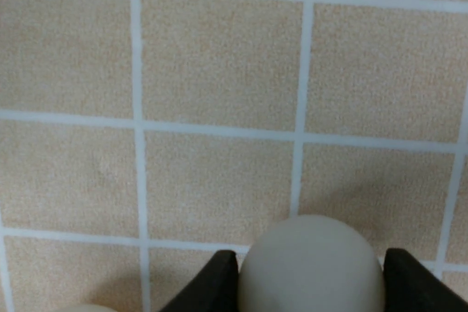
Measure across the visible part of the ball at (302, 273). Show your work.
Physical span ≈ 3.6 cm
Endpoints: (240, 273), (382, 273)
Span in the image = 382 - 240 = 142 px
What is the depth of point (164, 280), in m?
0.140
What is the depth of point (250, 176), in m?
0.129
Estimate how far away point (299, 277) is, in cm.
9.7
